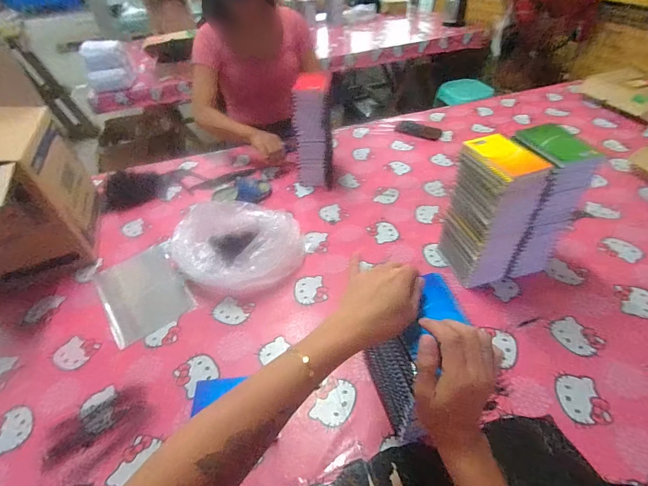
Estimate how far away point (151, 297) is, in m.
0.803
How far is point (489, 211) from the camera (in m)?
0.658
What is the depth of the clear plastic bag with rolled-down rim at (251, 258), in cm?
80.7
